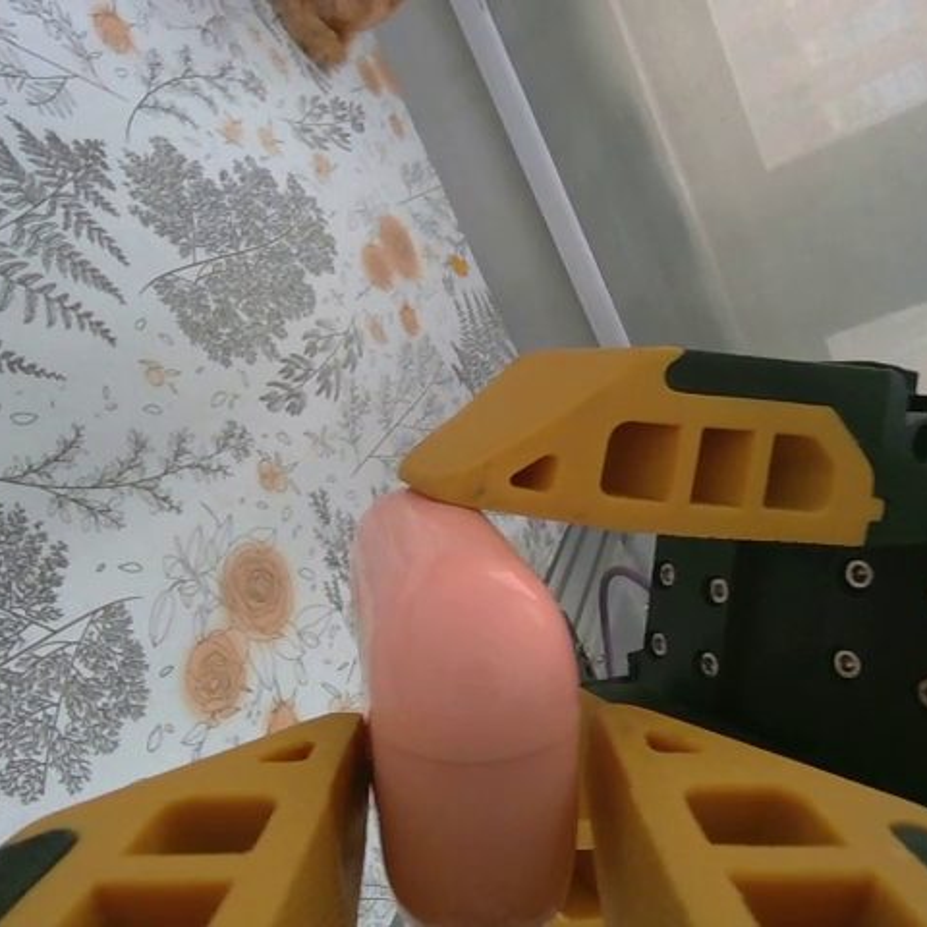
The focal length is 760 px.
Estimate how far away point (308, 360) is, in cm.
38.2
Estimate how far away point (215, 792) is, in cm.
7.1
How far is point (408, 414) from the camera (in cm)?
45.4
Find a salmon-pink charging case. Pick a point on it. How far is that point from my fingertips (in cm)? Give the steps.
Where the fingertips would meet: at (480, 747), depth: about 9.3 cm
Salmon-pink charging case: at (470, 676), depth: about 7.1 cm
Ahead = object depth - fingertip depth = 7.1 - 9.3 = -2.2 cm
Right of the fingertips: about -0.1 cm
Down from the fingertips: about -1.5 cm
Distance = sqrt(ahead^2 + right^2 + down^2) = sqrt((-2.2)^2 + (-0.1)^2 + (-1.5)^2) = 2.7 cm
